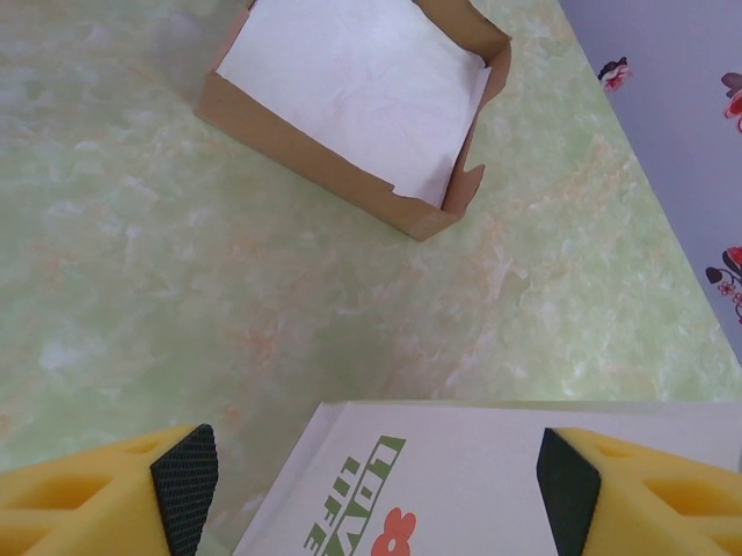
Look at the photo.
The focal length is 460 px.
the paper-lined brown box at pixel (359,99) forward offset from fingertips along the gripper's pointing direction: 12.7 in
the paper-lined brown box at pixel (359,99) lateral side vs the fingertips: Left
